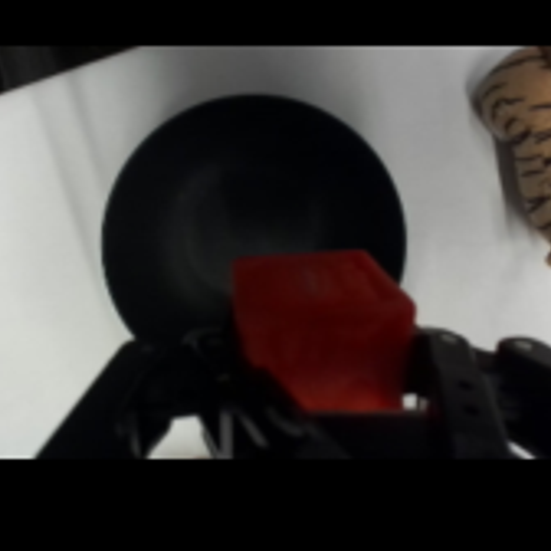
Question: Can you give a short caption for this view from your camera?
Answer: Gripper holding a block near a bowl

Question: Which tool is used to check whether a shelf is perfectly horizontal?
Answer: A spirit level

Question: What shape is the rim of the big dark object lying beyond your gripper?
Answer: Round

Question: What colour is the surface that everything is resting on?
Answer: The surface is white.

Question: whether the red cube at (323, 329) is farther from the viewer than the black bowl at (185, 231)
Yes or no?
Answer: No

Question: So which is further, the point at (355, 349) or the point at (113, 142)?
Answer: The point at (113, 142)

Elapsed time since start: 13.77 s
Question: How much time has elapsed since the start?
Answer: 13.77 s

